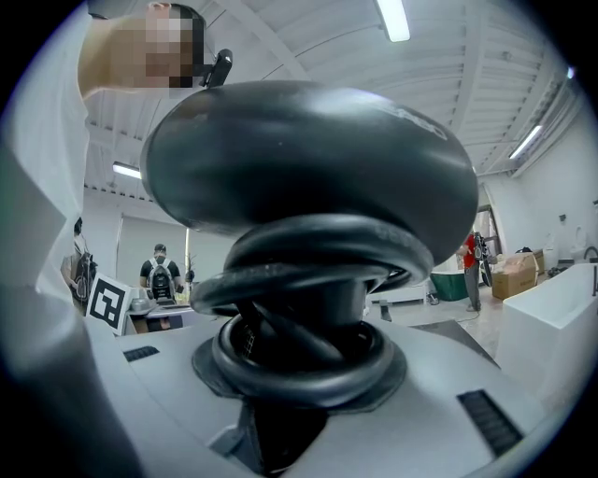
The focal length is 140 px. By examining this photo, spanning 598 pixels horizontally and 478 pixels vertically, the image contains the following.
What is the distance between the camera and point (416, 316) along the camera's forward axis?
1.912 meters

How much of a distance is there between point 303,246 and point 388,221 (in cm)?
6.2

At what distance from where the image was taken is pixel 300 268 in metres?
0.091

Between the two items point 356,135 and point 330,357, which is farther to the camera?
point 330,357

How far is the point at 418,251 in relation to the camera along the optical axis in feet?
0.302

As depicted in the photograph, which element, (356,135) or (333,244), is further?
(333,244)

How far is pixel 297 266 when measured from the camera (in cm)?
9.2

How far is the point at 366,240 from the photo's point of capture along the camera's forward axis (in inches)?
3.34

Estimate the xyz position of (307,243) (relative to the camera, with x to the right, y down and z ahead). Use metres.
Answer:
(0.005, 0.002, 0.087)

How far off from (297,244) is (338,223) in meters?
0.029

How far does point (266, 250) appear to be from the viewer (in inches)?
3.70

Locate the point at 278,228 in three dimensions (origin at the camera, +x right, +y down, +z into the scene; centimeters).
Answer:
(-1.3, -0.8, 9.0)

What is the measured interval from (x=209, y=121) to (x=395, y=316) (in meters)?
3.156

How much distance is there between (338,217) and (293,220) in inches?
1.12

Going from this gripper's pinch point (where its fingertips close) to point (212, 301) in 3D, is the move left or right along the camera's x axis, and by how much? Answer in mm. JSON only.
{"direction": "left", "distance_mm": 62}

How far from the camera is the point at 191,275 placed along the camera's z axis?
2.711 m

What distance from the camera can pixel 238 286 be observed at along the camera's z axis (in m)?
0.092

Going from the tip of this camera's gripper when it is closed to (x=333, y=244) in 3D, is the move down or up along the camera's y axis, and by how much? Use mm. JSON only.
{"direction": "up", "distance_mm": 51}

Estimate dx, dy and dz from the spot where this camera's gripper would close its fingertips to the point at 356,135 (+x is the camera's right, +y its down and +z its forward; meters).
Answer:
(0.033, -0.101, -0.054)

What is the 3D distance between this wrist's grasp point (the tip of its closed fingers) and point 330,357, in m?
0.054

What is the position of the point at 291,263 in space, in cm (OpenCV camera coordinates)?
(-0.5, 1.5, 9.3)

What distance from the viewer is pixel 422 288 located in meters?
2.262

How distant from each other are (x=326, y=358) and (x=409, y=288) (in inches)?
132.90

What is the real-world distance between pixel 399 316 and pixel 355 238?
310.7 cm
